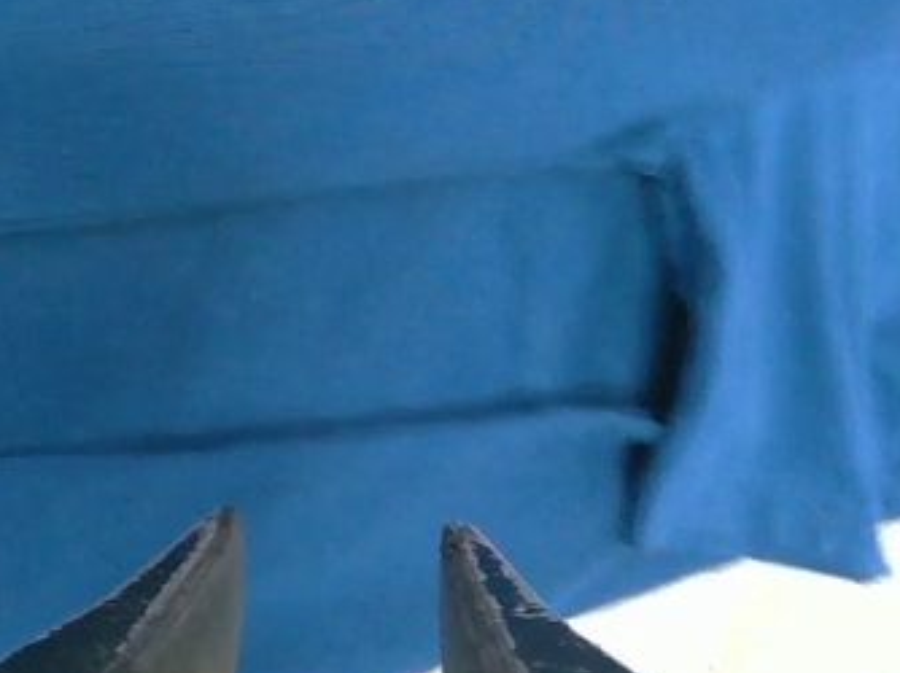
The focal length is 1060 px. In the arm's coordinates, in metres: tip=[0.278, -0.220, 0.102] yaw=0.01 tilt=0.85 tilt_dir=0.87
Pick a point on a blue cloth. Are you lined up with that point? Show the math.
Blue cloth: pixel (200, 90)
Where the gripper would land if it went straight down: (106, 409)
Gap right in the picture ~ 0.024 m
Gap up in the picture ~ 0.063 m
Picture right, in the arm's axes = (cos(yaw), sin(yaw)) = (cos(0.01), sin(0.01)) = (1.000, 0.010)
Picture up, in the arm's axes = (-sin(yaw), cos(yaw)) = (-0.010, 1.000)
Move = gap right * picture right + gap up * picture up = 0.024 * (1.000, 0.010) + 0.063 * (-0.010, 1.000) = (0.023, 0.063) m
New position = tip + move = (0.278, -0.220) + (0.023, 0.063) = (0.301, -0.157) m
Distance to move = sqrt(0.023**2 + 0.063**2) = 0.067 m
Lined up (within 0.02 m)? 0.067 >= 0.02, so no
